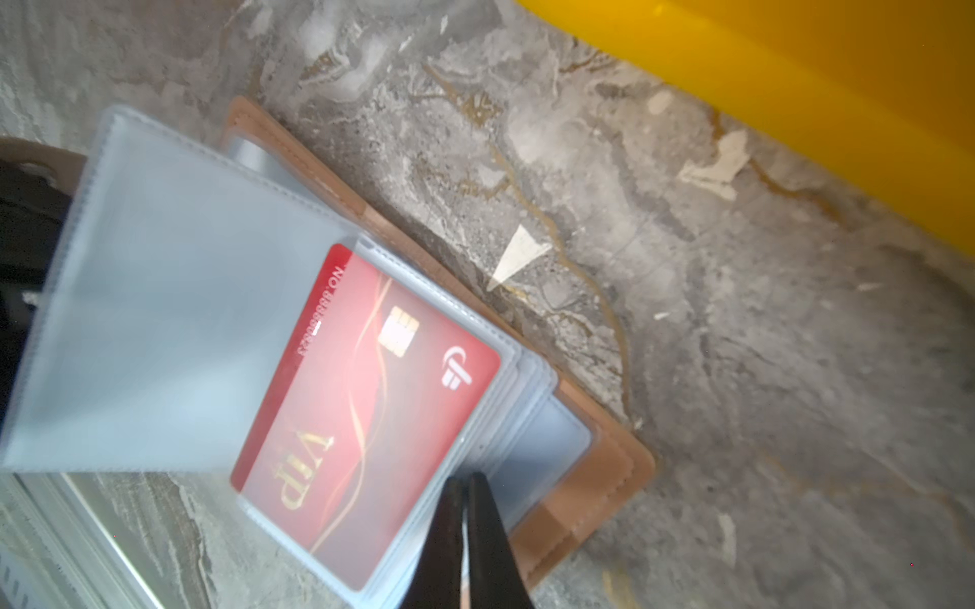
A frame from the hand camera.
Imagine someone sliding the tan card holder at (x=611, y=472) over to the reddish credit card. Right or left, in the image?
left
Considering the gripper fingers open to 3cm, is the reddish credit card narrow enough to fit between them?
no
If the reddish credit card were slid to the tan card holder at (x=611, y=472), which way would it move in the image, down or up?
down
